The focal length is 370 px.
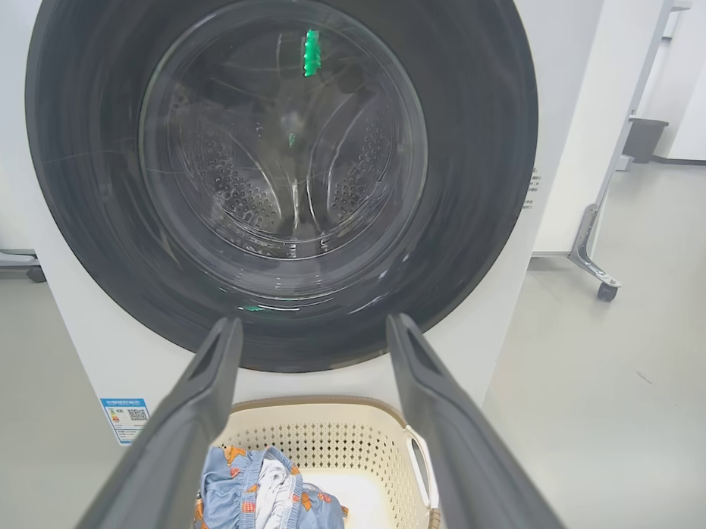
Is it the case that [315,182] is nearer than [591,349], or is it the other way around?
[315,182]

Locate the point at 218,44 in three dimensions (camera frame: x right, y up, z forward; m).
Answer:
(-0.124, 0.204, 0.339)

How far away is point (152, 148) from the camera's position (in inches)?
14.51

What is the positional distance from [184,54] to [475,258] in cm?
34.6

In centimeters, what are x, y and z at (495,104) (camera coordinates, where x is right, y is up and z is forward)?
(12.3, 13.9, 34.6)

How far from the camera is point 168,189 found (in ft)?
1.30

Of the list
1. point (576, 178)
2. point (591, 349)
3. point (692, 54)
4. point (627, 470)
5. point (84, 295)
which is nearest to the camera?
point (84, 295)

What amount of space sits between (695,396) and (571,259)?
0.54 metres

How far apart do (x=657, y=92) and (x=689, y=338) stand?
2.69m

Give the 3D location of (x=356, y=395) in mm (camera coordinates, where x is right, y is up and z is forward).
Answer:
(4, -192, 536)

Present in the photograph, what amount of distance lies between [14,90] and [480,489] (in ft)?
1.51

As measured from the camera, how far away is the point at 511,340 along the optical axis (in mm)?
916

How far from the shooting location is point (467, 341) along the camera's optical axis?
51.5cm

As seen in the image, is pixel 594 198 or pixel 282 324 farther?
pixel 594 198

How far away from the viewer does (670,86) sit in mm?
2748

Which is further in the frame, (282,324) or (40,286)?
(40,286)

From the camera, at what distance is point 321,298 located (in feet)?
1.44

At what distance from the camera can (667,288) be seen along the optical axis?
1.21 m

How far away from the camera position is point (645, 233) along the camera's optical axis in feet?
5.38

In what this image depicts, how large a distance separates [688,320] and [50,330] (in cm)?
162.9

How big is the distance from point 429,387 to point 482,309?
0.44 metres

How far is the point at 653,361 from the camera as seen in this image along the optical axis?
0.88m

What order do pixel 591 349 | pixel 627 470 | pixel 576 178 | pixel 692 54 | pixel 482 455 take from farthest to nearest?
pixel 692 54 > pixel 576 178 > pixel 591 349 > pixel 627 470 > pixel 482 455
